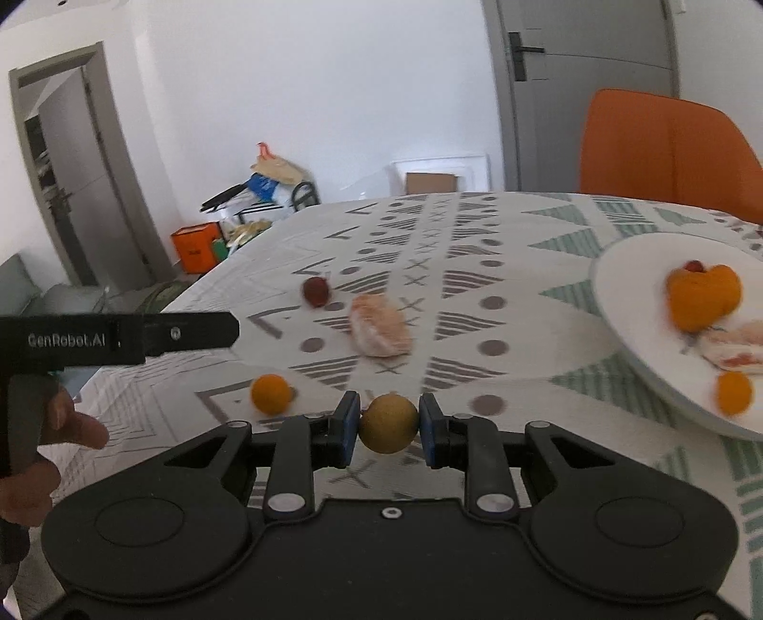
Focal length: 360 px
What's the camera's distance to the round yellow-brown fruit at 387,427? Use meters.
~0.117m.
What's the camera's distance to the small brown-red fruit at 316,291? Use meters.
~0.290m.
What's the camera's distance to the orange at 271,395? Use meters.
~0.198m.
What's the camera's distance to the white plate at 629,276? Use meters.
~0.214m.
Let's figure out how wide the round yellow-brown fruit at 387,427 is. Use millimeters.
~19mm.
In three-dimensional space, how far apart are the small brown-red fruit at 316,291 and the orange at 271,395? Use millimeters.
~114mm.
